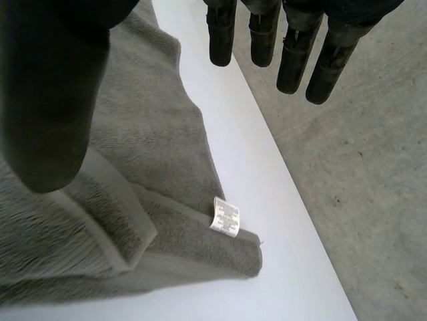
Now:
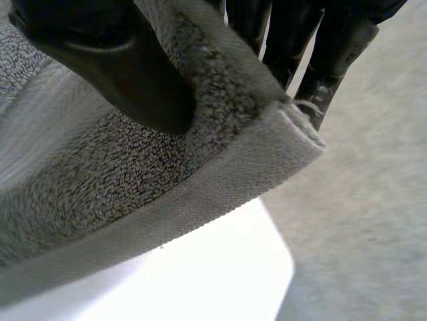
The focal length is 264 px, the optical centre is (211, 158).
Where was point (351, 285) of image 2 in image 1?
out of view
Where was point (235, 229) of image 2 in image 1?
out of view
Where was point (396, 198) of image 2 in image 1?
out of view
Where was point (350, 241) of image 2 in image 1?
out of view
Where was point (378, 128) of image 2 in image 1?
out of view
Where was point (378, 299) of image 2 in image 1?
out of view
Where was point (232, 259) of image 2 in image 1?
out of view
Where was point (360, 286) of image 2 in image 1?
out of view
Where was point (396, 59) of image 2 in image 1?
out of view
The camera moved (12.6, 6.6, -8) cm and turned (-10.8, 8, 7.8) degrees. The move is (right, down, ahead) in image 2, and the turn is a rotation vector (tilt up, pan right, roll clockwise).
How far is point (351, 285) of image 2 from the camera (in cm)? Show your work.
Match in image 1: out of view, so can't triangulate
Depth ≈ 65.9 cm
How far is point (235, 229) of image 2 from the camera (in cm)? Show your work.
Match in image 1: out of view, so can't triangulate
Depth ≈ 59.7 cm
